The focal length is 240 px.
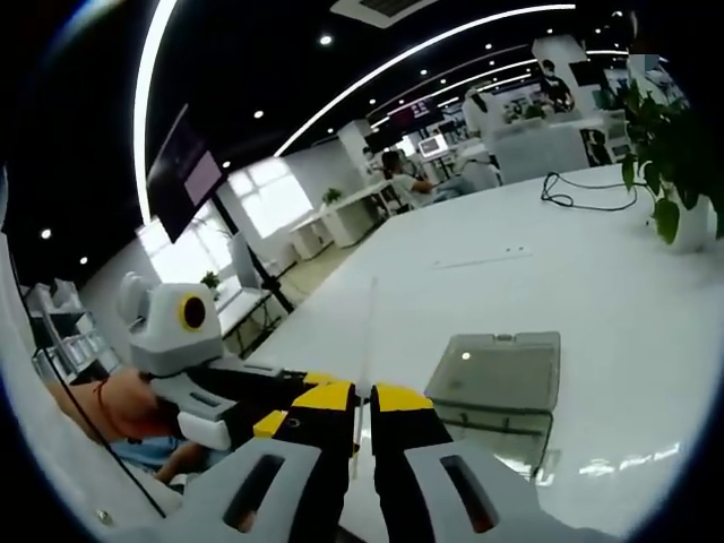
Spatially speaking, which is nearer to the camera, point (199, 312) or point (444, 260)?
point (199, 312)

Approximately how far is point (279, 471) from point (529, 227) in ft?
2.220

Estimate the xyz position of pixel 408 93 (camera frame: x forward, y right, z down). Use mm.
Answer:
(4570, 1147, -4555)

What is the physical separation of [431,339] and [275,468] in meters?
0.383

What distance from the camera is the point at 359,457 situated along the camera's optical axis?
0.849ft

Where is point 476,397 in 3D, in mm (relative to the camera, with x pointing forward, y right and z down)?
(232, 133, 141)

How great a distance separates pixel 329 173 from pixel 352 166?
2.158 ft

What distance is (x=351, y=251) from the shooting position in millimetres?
3960

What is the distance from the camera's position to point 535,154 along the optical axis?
0.756 metres

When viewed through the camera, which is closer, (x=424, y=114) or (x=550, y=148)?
(x=550, y=148)

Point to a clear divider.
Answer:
(364, 328)

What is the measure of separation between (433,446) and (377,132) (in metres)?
4.069

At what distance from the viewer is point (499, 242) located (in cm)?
53.6

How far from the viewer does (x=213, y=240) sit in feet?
13.739

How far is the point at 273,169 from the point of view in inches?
202.44

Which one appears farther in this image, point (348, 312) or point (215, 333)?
point (348, 312)

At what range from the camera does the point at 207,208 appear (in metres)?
4.096

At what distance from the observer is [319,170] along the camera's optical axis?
5.878 m
